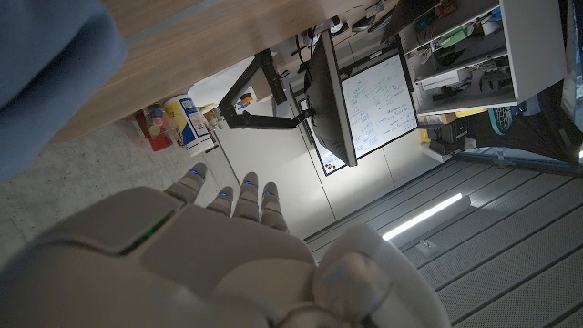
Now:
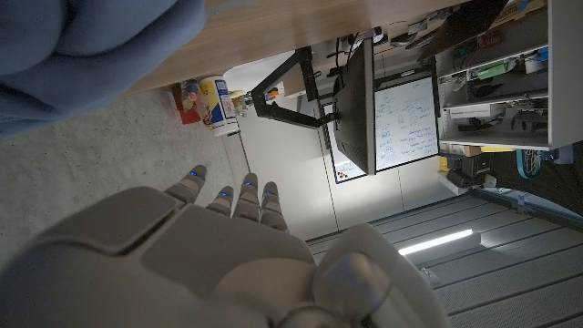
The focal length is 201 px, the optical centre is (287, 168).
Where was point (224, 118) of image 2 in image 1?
[196, 137]
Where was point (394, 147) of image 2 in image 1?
[376, 128]
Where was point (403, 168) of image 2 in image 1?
[387, 147]
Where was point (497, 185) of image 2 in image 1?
[477, 145]
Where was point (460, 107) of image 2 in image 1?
[430, 78]
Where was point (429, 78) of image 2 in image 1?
[397, 56]
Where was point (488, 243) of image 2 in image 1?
[478, 203]
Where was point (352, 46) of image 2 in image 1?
[313, 40]
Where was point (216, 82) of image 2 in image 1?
[181, 101]
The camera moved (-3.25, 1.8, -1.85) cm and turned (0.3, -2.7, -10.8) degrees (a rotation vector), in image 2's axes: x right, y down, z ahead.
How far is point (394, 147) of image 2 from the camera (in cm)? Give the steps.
Match in image 1: (376, 128)
Lens distortion: small
With the camera's turn undone = (376, 128) rotated by (-0.3, 2.7, 10.8) degrees = (393, 147)
Shift in x = 393 - 394 = -1 px, too small to triangulate
Depth by eye: about 210.6 cm
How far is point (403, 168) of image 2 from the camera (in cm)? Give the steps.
Match in image 1: (387, 147)
Lens distortion: small
With the camera's turn undone = (387, 147) rotated by (-0.3, 2.7, 10.8) degrees = (401, 168)
Shift in x = 401 - 403 = -2 px, too small to triangulate
Depth by eye: about 238.4 cm
